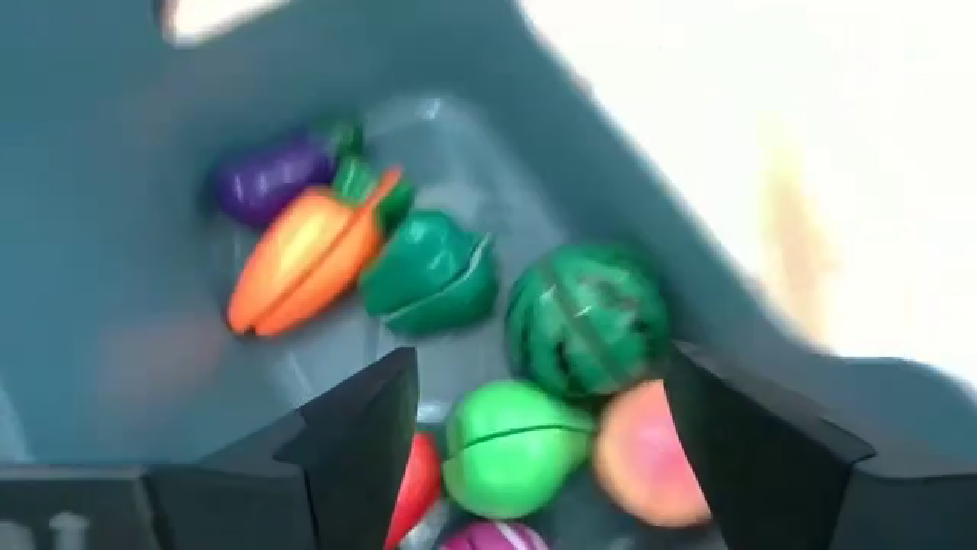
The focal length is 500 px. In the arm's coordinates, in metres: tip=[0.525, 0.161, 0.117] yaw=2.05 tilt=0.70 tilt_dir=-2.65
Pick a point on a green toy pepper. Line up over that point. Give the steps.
Green toy pepper: pixel (429, 283)
Going straight down, the gripper lands at: (524, 401)
Offset right in the picture ~ -0.036 m
Offset up in the picture ~ 0.047 m
Picture right, in the arm's axes = (cos(yaw), sin(yaw)) = (cos(2.05), sin(2.05)) = (-0.461, 0.887)
Picture up, in the arm's axes = (-sin(yaw), cos(yaw)) = (-0.887, -0.461)
Move = offset right * picture right + offset up * picture up = -0.036 * (-0.461, 0.887) + 0.047 * (-0.887, -0.461) = (-0.025, -0.054) m
New position = tip + move = (0.525, 0.161) + (-0.025, -0.054) = (0.500, 0.107) m
Length of the move = sqrt((-0.025)**2 + (-0.054)**2) = 0.060 m
Already lined up (within 0.02 m)? 0.060 >= 0.02, so no
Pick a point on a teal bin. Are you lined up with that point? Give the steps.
Teal bin: pixel (138, 387)
Going straight down, the gripper lands at: (524, 401)
Offset right in the picture ~ -0.116 m
Offset up in the picture ~ 0.000 m
Picture right, in the arm's axes = (cos(yaw), sin(yaw)) = (cos(2.05), sin(2.05)) = (-0.461, 0.887)
Picture up, in the arm's axes = (-sin(yaw), cos(yaw)) = (-0.887, -0.461)
Move = offset right * picture right + offset up * picture up = -0.116 * (-0.461, 0.887) + 0.000 * (-0.887, -0.461) = (0.053, -0.103) m
New position = tip + move = (0.525, 0.161) + (0.053, -0.103) = (0.578, 0.058) m
Length of the move = sqrt(0.053**2 + (-0.103)**2) = 0.116 m
Lined up (within 0.02 m)? 0.116 >= 0.02, so no
